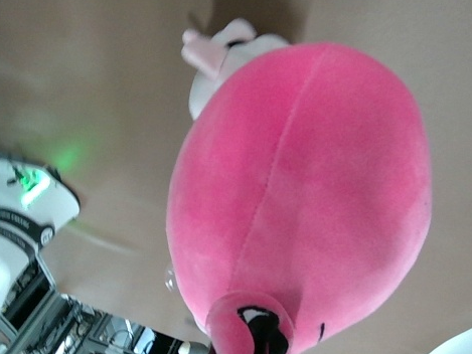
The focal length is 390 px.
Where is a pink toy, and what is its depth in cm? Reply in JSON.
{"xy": [299, 212], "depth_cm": 16.4}
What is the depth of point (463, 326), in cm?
85.5
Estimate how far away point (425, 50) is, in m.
0.45
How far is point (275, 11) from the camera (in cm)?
46.7
